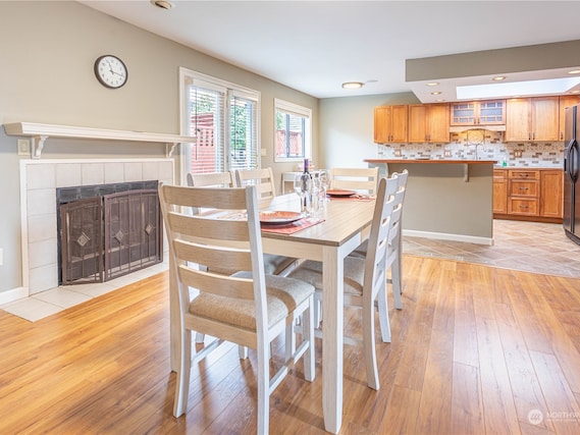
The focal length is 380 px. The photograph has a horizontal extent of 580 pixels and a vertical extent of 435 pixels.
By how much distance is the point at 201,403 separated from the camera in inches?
63.2

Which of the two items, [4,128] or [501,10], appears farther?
[501,10]

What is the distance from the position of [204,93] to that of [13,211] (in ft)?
7.90

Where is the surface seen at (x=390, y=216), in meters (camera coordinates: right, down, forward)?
(0.48, 0.00, 1.84)

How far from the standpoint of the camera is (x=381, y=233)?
1.71 m

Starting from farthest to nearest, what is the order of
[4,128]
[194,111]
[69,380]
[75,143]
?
[194,111] → [75,143] → [4,128] → [69,380]

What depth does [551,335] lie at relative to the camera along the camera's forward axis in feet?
7.48

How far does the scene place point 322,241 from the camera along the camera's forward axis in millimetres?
1424

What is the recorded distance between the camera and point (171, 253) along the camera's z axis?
58.4 inches

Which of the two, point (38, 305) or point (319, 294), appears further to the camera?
point (38, 305)

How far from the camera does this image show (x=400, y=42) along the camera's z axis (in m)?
3.97

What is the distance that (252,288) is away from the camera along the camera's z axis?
1287 millimetres

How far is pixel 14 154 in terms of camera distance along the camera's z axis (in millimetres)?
2584

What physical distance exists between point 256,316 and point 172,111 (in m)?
3.14

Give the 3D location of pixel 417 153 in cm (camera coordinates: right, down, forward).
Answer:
(238, -120, 718)

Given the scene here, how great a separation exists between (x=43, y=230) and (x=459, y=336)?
9.72 feet

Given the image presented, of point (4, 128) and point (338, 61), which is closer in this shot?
point (4, 128)

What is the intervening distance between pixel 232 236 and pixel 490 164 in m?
4.28

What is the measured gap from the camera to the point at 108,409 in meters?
1.56

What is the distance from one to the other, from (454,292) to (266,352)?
2201mm

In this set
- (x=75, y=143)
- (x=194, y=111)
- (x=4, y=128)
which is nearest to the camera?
(x=4, y=128)

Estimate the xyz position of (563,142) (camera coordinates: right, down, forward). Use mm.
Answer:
(4571, -1264, 6504)

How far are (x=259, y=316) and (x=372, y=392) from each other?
766 millimetres
